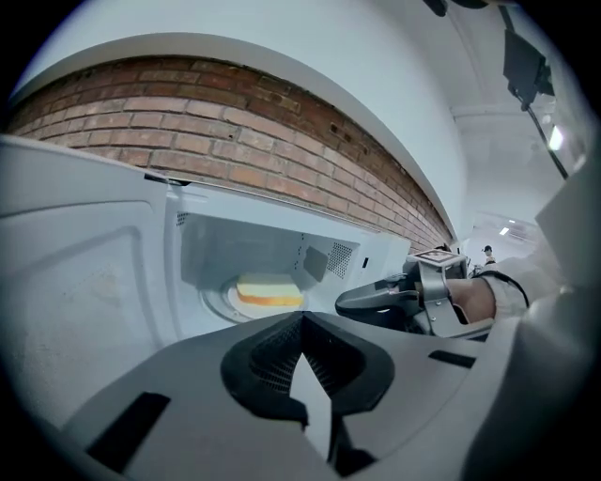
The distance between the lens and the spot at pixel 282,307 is 0.28 metres.
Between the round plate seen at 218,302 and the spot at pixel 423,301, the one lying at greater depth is the round plate seen at 218,302.
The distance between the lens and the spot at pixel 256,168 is 0.40 metres.
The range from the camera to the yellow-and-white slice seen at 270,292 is 0.28 metres.
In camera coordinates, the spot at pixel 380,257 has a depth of 0.26 metres.
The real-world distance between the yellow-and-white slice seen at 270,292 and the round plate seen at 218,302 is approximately 0.11 metres.
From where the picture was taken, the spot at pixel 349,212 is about 0.61 metres away.
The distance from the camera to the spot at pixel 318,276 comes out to 0.36 metres.
